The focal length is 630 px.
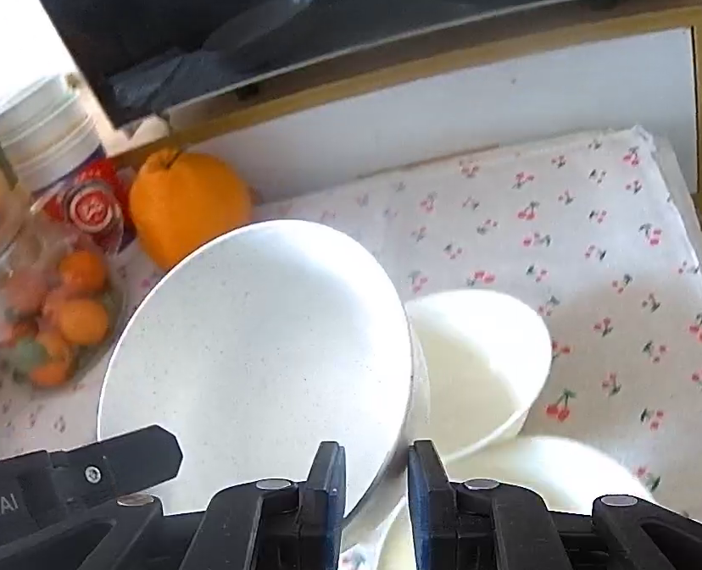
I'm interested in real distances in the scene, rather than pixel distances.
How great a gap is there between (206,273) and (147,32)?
0.954ft

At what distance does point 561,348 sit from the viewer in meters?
0.33

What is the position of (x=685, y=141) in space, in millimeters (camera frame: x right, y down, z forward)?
(274, -120, 462)

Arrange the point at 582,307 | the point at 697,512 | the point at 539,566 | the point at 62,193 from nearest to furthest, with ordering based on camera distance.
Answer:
the point at 539,566
the point at 697,512
the point at 582,307
the point at 62,193

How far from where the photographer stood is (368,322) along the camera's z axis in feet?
0.56

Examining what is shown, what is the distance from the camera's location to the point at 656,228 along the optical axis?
35.4cm

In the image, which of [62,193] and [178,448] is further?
[62,193]

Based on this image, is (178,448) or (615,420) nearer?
(178,448)

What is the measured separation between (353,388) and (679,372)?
0.20 metres

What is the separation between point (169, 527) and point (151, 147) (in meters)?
0.49

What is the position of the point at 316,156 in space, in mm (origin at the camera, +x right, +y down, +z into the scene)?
(-28, -105, 512)

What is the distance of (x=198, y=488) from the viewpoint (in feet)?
0.57

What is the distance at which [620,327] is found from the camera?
1.045 ft

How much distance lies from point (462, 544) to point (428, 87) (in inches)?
16.54

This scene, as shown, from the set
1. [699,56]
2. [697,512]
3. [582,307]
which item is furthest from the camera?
[699,56]

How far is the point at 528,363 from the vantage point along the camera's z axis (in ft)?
0.92

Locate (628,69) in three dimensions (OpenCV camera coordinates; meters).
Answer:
(0.207, -0.164, 0.426)

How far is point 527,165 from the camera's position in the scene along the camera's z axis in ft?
1.45

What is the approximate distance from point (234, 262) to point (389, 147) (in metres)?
0.34

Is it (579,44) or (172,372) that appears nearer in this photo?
(172,372)

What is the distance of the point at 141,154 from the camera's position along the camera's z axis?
20.83 inches

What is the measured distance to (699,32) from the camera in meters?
0.39

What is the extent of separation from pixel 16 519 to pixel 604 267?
0.33 meters
